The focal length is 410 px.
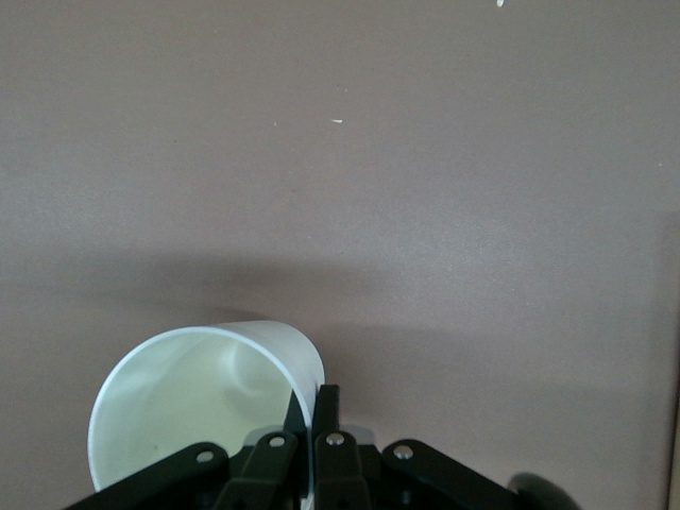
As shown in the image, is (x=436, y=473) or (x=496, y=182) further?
(x=496, y=182)

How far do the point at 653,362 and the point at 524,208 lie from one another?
0.122 m

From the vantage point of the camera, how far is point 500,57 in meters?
0.255

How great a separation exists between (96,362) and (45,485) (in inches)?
3.22

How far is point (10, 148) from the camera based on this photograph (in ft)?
0.856

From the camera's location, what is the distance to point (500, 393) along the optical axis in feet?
0.819

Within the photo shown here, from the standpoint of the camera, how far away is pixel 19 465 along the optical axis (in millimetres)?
255

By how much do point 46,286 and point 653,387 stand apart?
38.2 cm

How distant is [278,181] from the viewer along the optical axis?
25.6cm

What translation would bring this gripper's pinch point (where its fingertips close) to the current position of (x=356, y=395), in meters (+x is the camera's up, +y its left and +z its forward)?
(-0.026, -0.019, 0.088)

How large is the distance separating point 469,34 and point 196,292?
0.235 meters

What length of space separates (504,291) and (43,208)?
0.295 m

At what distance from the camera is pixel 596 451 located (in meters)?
0.247

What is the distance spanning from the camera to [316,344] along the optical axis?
0.253 meters

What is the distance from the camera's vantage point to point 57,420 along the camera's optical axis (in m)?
0.256

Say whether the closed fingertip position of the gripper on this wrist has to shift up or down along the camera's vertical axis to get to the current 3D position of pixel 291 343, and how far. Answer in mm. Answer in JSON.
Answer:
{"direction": "up", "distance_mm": 20}

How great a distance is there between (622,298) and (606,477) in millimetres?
109

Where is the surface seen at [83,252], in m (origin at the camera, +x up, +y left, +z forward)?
(0.003, 0.164, 0.258)

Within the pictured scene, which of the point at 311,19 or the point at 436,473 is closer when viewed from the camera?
the point at 436,473

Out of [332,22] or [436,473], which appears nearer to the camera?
[436,473]

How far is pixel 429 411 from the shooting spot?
250 millimetres

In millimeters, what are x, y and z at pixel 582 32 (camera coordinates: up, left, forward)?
(140, -150, 254)

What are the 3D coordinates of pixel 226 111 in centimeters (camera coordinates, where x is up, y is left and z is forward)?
(9.2, 7.3, 25.8)

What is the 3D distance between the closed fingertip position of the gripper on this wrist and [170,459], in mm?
66

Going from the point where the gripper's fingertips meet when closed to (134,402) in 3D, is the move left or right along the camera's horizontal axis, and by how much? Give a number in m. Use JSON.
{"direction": "left", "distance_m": 0.069}
